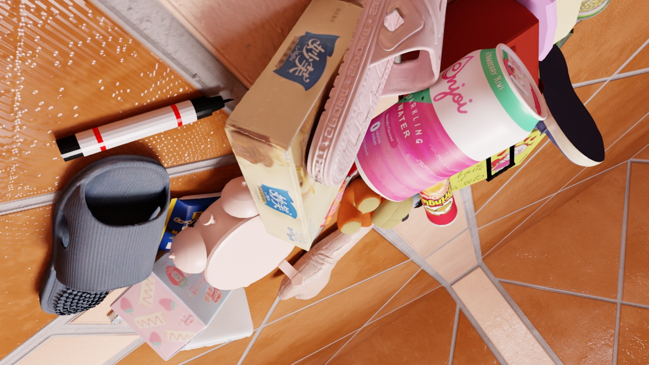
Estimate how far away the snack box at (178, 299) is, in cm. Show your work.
Opposite edges: (202, 273), (140, 336)
True span ≈ 10.7 cm
Apparent span = √((202 − 140)² + (336 − 273)²) = 88 px
Focal length ≈ 470 px
Depth = focal length × true span ÷ apparent span = 470 × 10.7 ÷ 88 = 57.1 cm
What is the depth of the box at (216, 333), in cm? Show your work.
Opposite edges: (109, 321), (246, 296)
True span ≈ 21.1 cm
Apparent span = √((246 − 109)² + (321 − 296)²) = 139 px
Depth = focal length × true span ÷ apparent span = 470 × 21.1 ÷ 139 = 71.3 cm
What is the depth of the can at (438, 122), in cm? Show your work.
Opposite edges: (357, 169), (531, 78)
True span ≈ 18.5 cm
Apparent span = √((531 − 357)² + (169 − 78)²) = 196 px
Depth = focal length × true span ÷ apparent span = 470 × 18.5 ÷ 196 = 44.4 cm
